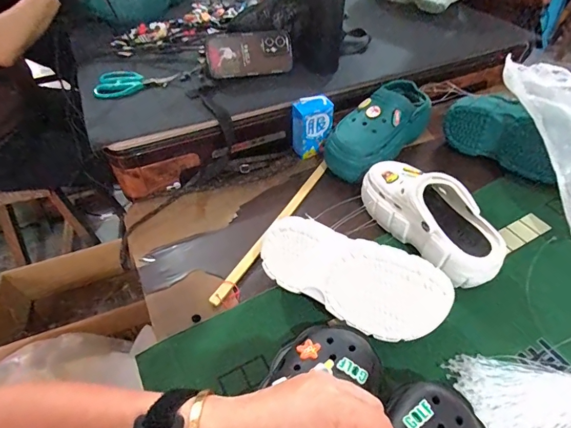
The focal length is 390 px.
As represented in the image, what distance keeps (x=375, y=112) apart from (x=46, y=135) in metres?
0.744

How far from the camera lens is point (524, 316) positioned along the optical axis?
509mm

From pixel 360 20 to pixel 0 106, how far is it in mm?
876

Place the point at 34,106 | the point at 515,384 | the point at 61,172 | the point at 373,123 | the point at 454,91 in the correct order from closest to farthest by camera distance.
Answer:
1. the point at 515,384
2. the point at 373,123
3. the point at 454,91
4. the point at 34,106
5. the point at 61,172

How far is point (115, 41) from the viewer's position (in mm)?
835

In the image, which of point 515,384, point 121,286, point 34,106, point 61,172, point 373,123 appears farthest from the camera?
point 121,286

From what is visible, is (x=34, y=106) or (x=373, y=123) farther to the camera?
(x=34, y=106)

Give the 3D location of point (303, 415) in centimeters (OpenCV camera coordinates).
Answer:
(1.1, 12.5, 24.1)

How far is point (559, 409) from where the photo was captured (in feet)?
1.353

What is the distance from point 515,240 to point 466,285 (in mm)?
145

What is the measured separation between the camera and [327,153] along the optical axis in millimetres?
706

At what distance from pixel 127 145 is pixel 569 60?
2.551 m

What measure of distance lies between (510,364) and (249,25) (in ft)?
2.250

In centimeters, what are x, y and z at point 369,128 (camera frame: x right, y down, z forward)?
(14.3, -14.6, 66.6)

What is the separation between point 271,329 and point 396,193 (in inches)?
10.33

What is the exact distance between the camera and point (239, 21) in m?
0.738

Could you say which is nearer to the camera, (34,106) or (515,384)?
(515,384)

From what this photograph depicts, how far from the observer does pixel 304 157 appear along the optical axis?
2.460 ft

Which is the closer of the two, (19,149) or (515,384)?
(515,384)

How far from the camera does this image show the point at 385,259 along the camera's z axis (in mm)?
459

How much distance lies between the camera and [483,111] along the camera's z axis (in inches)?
27.08

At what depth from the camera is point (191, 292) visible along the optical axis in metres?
0.552

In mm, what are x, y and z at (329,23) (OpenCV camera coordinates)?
(82, -359, 731)
